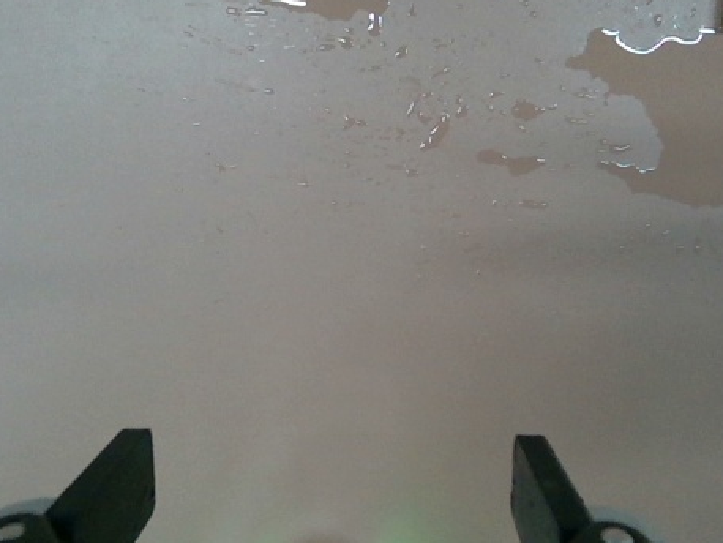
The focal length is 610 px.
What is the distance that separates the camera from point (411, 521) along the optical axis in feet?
2.279

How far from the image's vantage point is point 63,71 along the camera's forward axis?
558 millimetres

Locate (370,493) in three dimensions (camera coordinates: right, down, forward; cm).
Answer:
(1.0, 24.3, 68.5)

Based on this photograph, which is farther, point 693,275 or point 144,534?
point 144,534

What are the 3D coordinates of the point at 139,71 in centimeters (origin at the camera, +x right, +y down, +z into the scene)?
(-20.4, -18.4, 55.4)

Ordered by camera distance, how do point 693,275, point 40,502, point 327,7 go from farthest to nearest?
point 40,502 > point 693,275 > point 327,7

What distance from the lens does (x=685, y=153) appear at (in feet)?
1.809

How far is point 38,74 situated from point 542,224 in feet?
1.615

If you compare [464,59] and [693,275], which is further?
[693,275]

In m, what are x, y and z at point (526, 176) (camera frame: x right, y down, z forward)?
(0.155, -0.090, 0.566)

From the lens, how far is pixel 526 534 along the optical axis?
0.136 meters

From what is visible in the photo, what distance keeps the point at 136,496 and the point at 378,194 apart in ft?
1.501

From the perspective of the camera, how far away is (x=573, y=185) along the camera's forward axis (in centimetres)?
56.6

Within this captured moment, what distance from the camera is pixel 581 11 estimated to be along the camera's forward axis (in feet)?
1.697

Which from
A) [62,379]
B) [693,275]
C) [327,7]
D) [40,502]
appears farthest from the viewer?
[40,502]

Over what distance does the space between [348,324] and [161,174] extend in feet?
0.765

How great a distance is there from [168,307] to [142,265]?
0.049 metres

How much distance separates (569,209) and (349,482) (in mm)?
373

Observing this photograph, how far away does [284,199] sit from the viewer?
58.6 centimetres

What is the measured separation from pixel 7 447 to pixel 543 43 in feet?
2.297

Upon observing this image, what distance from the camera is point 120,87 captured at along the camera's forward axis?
560 millimetres

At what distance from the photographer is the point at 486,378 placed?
2.081ft

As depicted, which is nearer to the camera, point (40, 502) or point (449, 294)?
point (449, 294)
